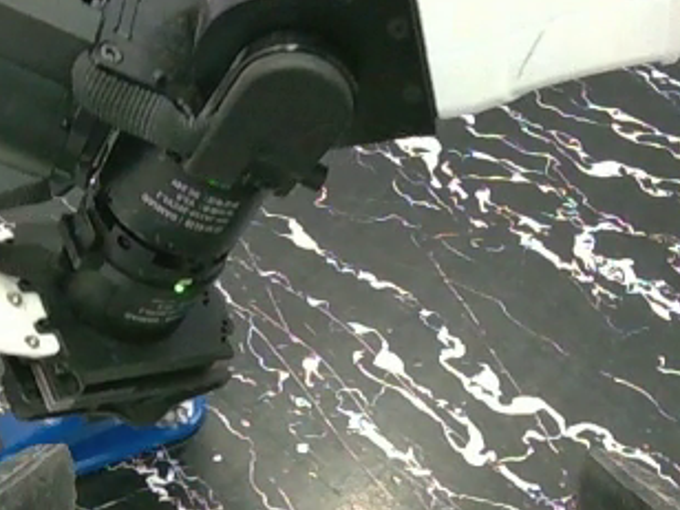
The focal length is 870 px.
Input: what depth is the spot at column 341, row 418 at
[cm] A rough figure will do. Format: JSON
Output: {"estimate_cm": 50}
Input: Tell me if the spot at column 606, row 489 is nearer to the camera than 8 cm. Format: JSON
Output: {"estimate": false}
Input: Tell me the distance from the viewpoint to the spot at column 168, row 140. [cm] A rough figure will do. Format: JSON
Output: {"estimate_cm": 26}
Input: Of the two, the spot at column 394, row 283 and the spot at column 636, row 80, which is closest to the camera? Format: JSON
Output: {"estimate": "spot at column 394, row 283"}
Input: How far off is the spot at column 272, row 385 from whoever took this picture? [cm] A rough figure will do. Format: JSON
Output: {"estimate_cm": 51}
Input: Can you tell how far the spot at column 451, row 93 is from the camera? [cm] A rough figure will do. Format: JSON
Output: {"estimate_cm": 25}
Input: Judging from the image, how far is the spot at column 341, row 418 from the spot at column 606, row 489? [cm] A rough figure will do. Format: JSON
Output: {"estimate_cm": 38}
